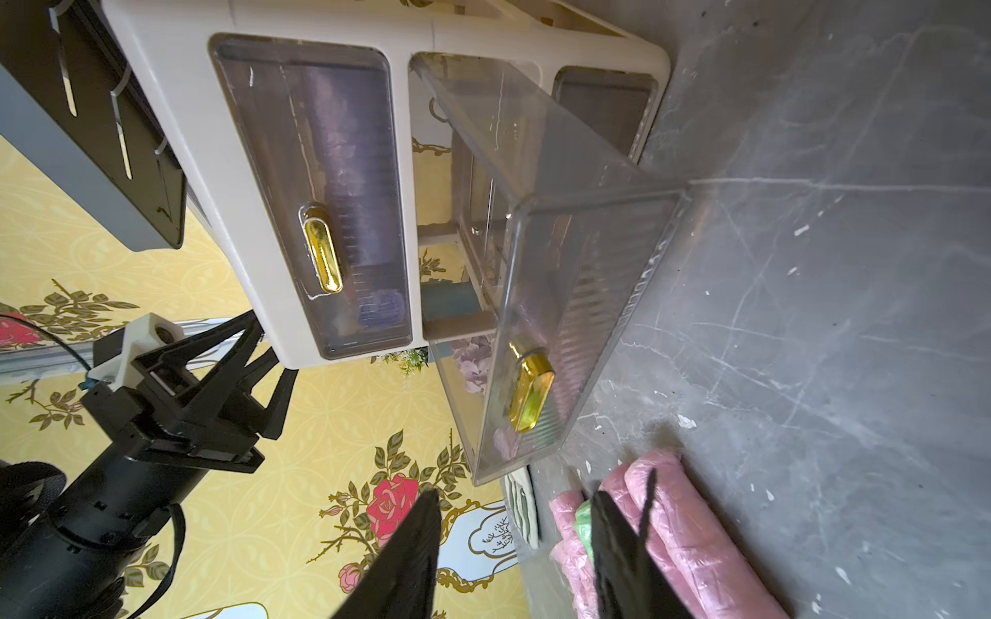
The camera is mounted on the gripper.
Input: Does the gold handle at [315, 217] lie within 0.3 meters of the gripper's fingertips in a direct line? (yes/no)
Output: yes
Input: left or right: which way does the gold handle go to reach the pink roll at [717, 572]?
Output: right
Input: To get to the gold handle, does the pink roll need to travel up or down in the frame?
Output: up
